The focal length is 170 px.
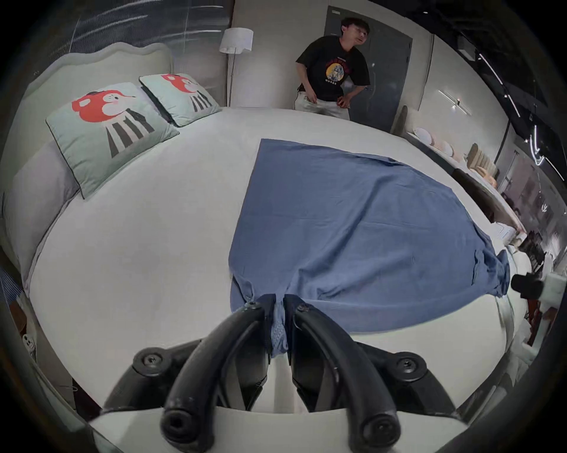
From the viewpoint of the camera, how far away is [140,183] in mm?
263

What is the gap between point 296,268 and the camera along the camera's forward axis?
0.583 ft

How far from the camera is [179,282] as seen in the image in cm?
15.0

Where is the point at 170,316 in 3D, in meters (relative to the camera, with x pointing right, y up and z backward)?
(-0.111, -0.088, -0.124)

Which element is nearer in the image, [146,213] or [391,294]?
[391,294]

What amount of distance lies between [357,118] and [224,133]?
2.682 metres

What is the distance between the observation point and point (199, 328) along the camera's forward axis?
124mm

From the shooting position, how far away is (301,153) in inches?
15.36

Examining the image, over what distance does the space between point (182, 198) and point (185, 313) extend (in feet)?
0.598

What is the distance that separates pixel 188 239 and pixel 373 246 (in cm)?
24.3

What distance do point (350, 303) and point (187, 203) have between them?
262 millimetres

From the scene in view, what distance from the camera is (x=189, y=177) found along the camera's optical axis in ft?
0.926

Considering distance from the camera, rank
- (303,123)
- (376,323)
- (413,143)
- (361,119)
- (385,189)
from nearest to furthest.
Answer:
(376,323) → (385,189) → (303,123) → (413,143) → (361,119)

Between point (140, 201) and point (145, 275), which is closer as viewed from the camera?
point (145, 275)

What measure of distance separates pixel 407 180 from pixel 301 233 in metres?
0.372

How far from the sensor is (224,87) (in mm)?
1778

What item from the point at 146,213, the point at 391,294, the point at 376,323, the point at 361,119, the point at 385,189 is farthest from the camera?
the point at 361,119

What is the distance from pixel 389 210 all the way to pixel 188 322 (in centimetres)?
33.8

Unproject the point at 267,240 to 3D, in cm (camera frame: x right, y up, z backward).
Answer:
(-2.1, -1.7, -20.3)

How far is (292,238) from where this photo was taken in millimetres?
208

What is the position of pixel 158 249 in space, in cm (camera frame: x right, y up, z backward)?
(-15.8, -2.9, -17.1)

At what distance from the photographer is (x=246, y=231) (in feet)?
0.682

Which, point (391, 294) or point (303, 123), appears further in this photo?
point (303, 123)
